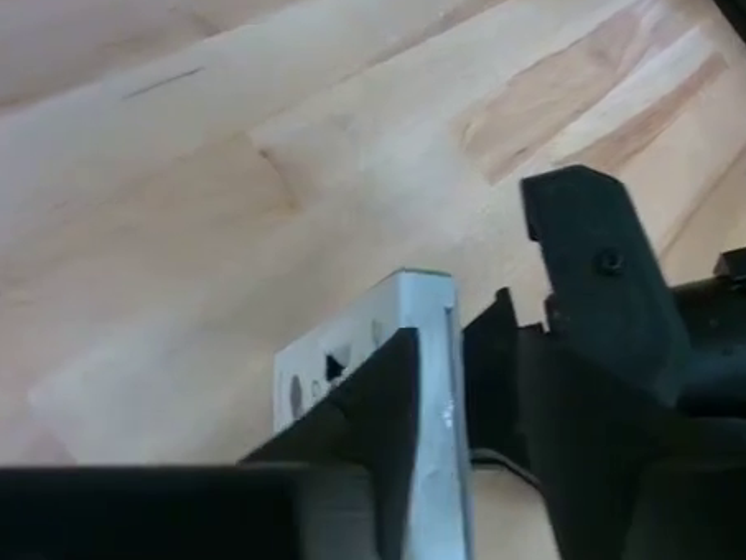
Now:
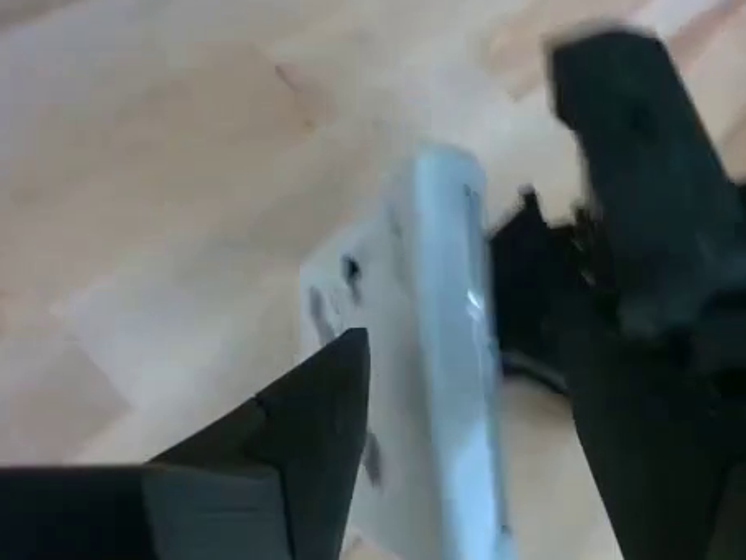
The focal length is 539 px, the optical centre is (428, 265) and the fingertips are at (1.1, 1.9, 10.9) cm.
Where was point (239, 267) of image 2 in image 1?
[217, 350]
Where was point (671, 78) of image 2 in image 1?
[628, 214]
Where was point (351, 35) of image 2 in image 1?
[334, 120]
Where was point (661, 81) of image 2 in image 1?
[619, 218]
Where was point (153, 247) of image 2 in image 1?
[133, 329]
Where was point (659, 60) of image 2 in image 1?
[618, 196]
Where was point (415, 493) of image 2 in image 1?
out of view
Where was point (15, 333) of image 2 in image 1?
out of view
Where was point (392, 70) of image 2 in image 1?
[373, 154]
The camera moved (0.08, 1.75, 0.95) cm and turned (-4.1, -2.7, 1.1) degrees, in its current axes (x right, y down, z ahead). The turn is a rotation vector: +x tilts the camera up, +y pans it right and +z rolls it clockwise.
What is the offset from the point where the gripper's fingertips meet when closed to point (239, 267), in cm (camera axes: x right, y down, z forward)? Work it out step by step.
Same point in image 1: (217, 350)
Lens distortion: small
Without the rotation = (217, 350) rotated by (4.1, 2.7, -1.1) degrees = (249, 313)
Shift in y = 313 - 267 = 46 px
Pixels from centre = 313 - 265 = 48 px
Depth = (focal length * move down - pixels from centre * move ahead) / shift = (539 * 1.75 - 48 * 0.95) / 46 = (943.25 - 45.6) / 46 = 897.65 / 46 = 19.5 cm
Right of the camera = (x - centre x) * depth / focal length = (239 - 428) * 19.5 / 539 = -6.8 cm
Down from the camera = (y - centre y) * depth / focal length = (267 - 265) * 19.5 / 539 = 0.1 cm
Offset = (right, down, depth) - fingertips = (-6.8, 0.1, 19.5) - (1.1, 1.9, 10.9) = (-7.9, -1.8, 8.6) cm
Between the fingers? no
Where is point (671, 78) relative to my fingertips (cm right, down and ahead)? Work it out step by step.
Same point in image 1: (628, 214)
Lens distortion: small
Without the rotation = (628, 214) rotated by (4.1, 2.7, -1.1) degrees = (658, 169)
Shift in y = 169 - 78 = 91 px
Pixels from centre = 169 - 265 = -96 px
Depth = (focal length * move down - pixels from centre * move ahead) / shift = (539 * 1.75 - (-96) * 0.95) / 91 = (943.25 - (-91.2)) / 91 = 1034.45 / 91 = 11.4 cm
Right of the camera = (x - centre x) * depth / focal length = (671 - 428) * 11.4 / 539 = 5.1 cm
Down from the camera = (y - centre y) * depth / focal length = (78 - 265) * 11.4 / 539 = -4.0 cm
Offset = (right, down, depth) - fingertips = (5.1, -4.0, 11.4) - (1.1, 1.9, 10.9) = (4.0, -5.9, 0.5) cm
Between the fingers? no
